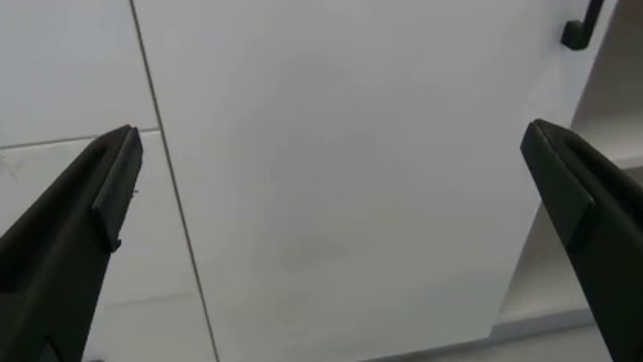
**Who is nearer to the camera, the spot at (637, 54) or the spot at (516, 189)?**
The spot at (516, 189).

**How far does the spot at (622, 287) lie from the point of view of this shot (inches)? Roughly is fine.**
I'd say 4 inches.

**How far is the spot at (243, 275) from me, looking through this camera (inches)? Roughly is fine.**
Roughly 21 inches from the viewpoint.

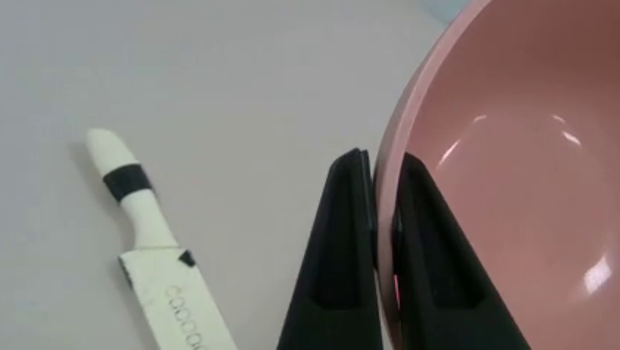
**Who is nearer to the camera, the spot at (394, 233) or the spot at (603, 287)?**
The spot at (394, 233).

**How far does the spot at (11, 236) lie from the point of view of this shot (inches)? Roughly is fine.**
I'd say 13 inches.

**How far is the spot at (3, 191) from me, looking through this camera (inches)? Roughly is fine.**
Roughly 14 inches from the viewpoint.

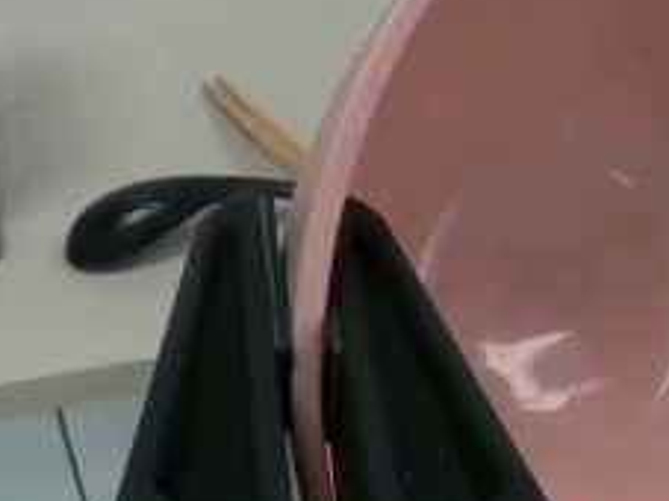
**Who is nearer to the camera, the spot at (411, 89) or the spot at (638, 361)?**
The spot at (411, 89).

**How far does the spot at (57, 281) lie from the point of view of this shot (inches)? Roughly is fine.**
I'd say 15 inches.

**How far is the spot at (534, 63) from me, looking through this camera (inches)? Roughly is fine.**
Roughly 6 inches from the viewpoint.

